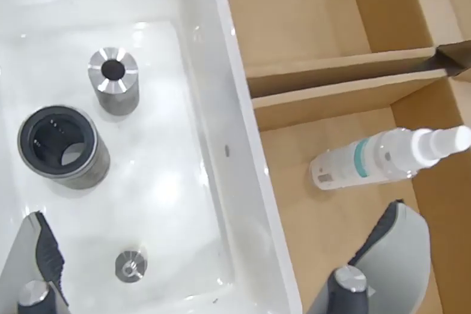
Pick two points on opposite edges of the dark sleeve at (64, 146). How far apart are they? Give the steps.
Physical span ≈ 4.9 cm
Edges: (47, 178), (83, 114)
Apparent span = √((83 - 47)² + (178 - 114)²) = 73 px
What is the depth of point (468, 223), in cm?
27.0
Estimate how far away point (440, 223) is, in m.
0.296
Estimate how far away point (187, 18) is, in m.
0.261
